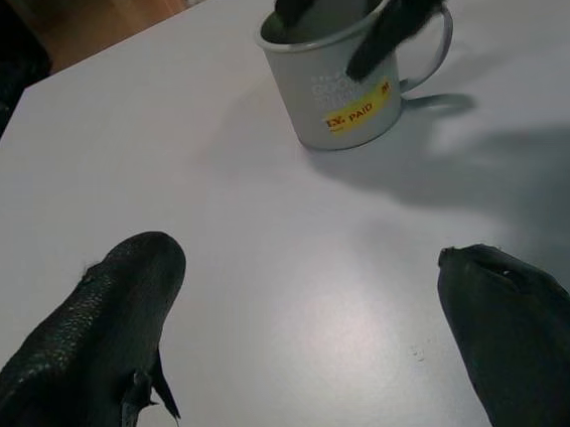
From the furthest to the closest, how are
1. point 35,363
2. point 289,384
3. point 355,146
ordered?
point 355,146, point 289,384, point 35,363

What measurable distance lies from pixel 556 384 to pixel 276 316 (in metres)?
0.16

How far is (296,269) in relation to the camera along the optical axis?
8.86 inches

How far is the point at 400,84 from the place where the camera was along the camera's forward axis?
281 mm

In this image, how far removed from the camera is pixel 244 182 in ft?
0.93

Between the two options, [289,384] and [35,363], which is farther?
[289,384]

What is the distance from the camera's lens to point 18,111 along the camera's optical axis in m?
0.53

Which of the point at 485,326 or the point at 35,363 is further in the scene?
the point at 485,326

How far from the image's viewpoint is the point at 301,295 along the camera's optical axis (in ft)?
0.70

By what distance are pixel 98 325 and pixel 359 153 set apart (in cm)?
22.1

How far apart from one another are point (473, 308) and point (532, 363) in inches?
0.72

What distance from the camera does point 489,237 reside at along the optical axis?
0.656 ft

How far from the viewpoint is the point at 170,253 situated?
0.309 feet

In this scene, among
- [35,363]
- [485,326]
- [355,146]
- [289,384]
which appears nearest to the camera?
[35,363]

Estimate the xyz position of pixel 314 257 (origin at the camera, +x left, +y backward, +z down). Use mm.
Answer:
(-16, -226, 24)

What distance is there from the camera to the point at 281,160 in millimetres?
284

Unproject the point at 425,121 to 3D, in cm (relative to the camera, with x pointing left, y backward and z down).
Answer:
(-8.8, -26.2, -5.8)

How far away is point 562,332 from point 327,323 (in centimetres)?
14.2

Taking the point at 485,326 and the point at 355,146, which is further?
the point at 355,146

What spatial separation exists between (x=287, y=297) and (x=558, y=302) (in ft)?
0.52

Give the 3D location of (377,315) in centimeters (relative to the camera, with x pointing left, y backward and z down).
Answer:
(-4.3, -19.4, 4.8)

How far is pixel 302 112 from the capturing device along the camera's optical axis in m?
0.26

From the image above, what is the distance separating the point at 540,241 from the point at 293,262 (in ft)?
0.39
